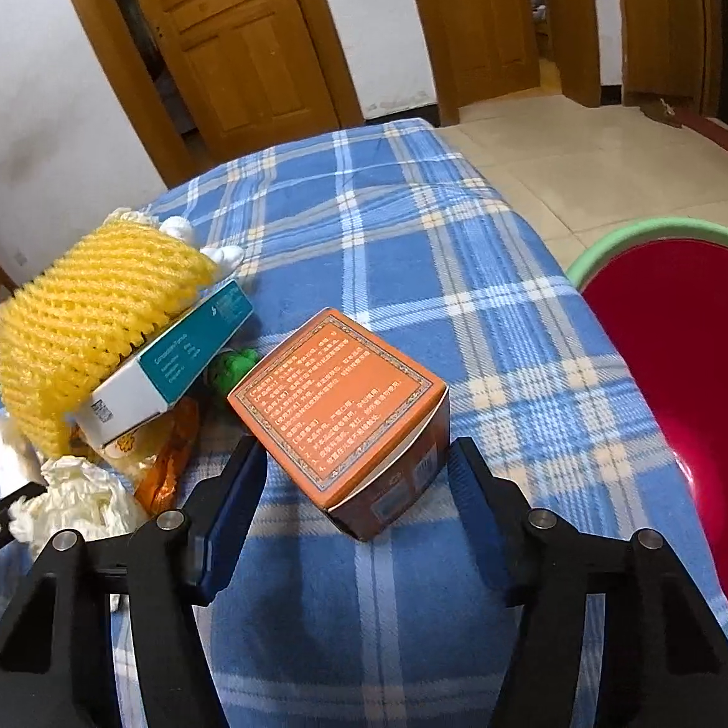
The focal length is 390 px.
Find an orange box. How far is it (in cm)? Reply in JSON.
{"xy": [353, 420], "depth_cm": 9.4}
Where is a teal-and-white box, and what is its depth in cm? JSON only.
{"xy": [159, 372], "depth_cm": 10.7}
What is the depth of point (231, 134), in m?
1.792
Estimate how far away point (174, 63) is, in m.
1.435
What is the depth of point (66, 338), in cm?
10.5
